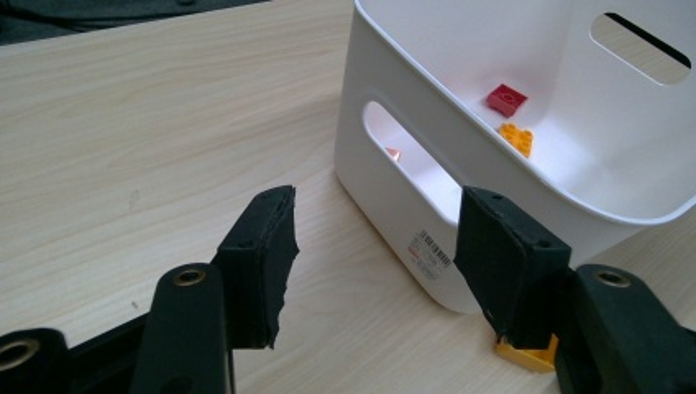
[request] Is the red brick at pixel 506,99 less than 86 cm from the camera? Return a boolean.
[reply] true
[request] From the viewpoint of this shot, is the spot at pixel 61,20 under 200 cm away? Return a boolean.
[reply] true
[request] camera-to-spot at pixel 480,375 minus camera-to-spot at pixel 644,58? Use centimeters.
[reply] around -25.5 cm
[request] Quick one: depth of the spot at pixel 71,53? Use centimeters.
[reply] around 33.4 cm
